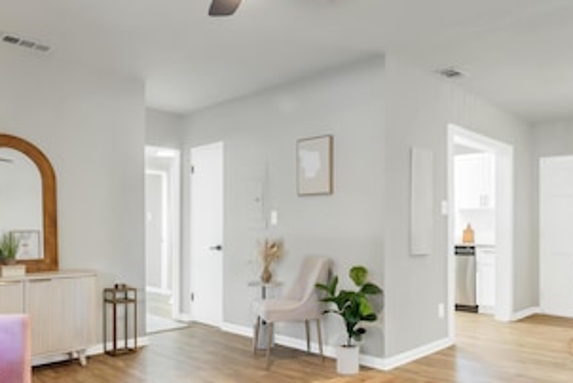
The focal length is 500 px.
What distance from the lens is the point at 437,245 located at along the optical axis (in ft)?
14.7

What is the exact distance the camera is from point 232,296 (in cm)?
535

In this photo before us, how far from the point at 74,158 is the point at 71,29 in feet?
3.89

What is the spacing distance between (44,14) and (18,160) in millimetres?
1261

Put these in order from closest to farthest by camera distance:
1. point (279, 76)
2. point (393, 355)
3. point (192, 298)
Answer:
point (393, 355) → point (279, 76) → point (192, 298)

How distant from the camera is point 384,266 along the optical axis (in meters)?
3.89

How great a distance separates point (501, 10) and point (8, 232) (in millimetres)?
3996

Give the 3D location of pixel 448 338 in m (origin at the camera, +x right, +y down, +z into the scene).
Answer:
(1.56, 1.42, 4.54)

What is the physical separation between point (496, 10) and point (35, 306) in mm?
3935

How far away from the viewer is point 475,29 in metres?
3.61

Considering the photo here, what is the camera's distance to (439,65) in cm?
438

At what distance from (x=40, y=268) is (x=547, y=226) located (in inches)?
230

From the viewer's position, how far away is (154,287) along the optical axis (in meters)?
8.79

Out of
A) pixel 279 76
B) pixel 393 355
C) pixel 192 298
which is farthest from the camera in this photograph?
pixel 192 298

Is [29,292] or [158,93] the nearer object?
[29,292]

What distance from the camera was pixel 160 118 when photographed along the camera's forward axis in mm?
6139

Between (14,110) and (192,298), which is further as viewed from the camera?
(192,298)

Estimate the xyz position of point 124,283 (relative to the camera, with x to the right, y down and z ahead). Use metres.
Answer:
(-1.51, 0.89, 4.77)

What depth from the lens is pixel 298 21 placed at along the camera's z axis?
358cm

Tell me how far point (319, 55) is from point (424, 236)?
176 cm

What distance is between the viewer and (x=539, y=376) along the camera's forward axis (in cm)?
352

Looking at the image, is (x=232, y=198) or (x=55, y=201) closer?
(x=55, y=201)

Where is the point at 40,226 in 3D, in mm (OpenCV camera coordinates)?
(-2016, 318, 4304)
